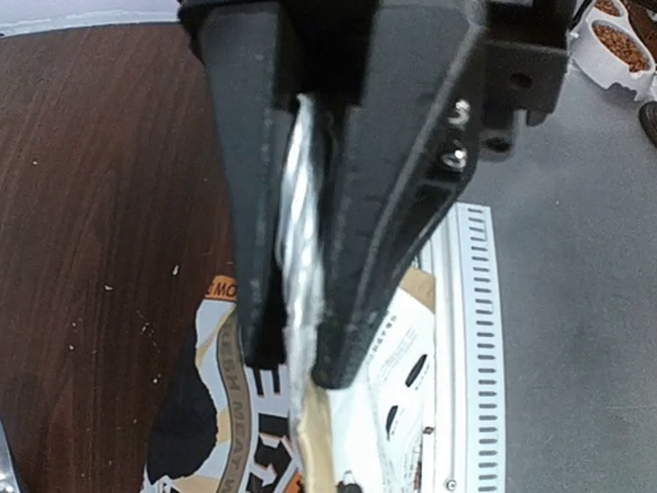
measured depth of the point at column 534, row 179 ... 0.480 m
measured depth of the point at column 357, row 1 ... 0.083 m
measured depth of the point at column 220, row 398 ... 0.198 m
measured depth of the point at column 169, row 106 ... 0.478 m
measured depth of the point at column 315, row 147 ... 0.089 m
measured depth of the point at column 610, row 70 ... 0.550 m
